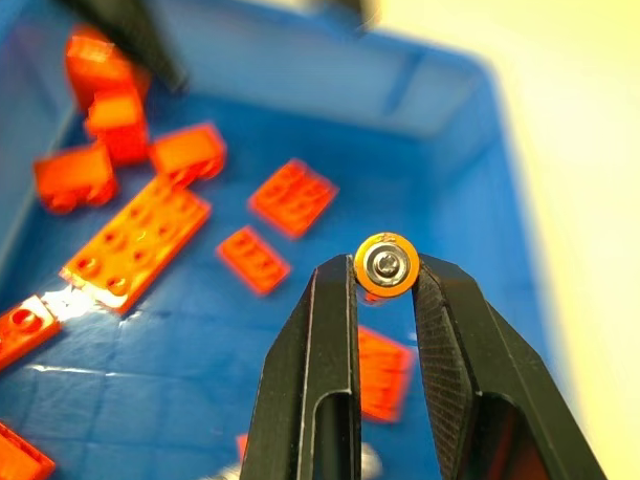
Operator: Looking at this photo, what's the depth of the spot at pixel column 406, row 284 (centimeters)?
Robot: 9.3
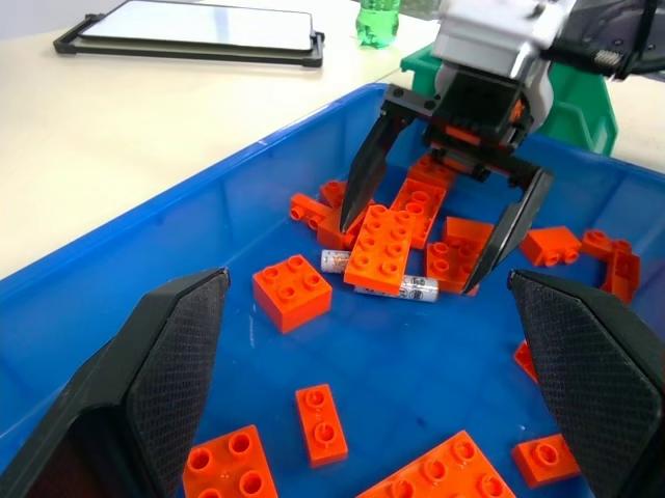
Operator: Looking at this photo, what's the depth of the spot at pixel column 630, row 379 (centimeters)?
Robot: 6.1
